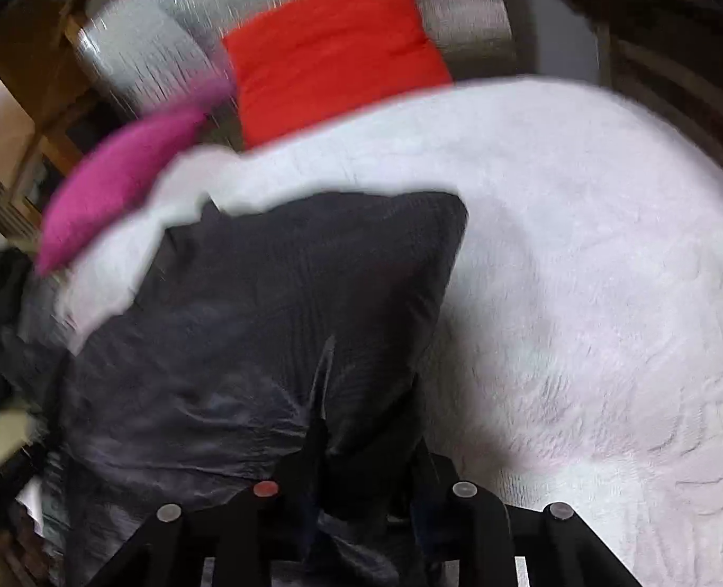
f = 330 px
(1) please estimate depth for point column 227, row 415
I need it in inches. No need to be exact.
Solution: roughly 6 in
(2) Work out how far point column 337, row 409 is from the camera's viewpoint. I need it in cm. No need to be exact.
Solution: roughly 10 cm
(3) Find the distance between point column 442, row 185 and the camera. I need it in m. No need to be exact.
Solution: roughly 0.23 m
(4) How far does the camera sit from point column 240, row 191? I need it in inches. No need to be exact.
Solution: roughly 15 in
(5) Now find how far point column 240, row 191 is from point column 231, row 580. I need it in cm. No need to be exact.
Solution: roughly 42 cm
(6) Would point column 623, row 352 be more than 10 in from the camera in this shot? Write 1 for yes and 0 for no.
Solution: 0
